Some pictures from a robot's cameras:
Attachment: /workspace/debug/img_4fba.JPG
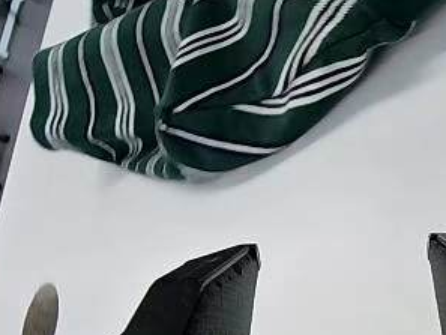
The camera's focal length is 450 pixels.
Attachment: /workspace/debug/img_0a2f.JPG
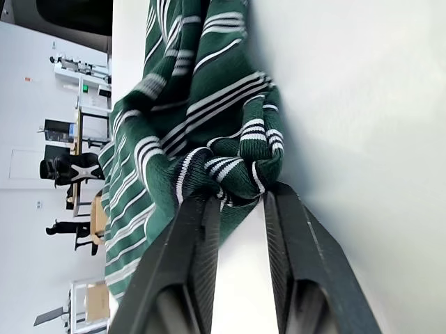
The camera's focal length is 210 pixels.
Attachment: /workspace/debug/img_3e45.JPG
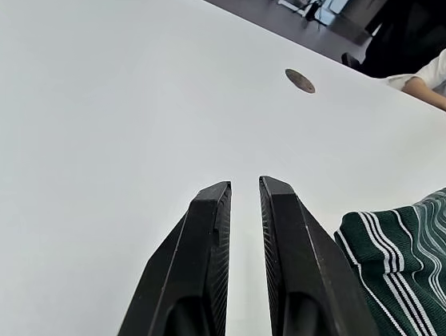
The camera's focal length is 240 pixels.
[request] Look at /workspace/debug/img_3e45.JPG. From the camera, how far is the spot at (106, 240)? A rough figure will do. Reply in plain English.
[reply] It's 5 inches away.
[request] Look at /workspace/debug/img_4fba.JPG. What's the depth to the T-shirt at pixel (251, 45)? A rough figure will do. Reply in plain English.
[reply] Roughly 9 inches.
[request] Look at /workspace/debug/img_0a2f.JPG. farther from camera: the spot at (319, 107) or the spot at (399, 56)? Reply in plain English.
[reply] My answer is the spot at (319, 107).
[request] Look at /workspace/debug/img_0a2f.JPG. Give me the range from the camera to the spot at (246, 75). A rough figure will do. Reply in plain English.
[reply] Depth: 4 inches.
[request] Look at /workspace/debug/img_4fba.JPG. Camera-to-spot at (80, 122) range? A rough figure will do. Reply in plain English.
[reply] Close to 13 inches.
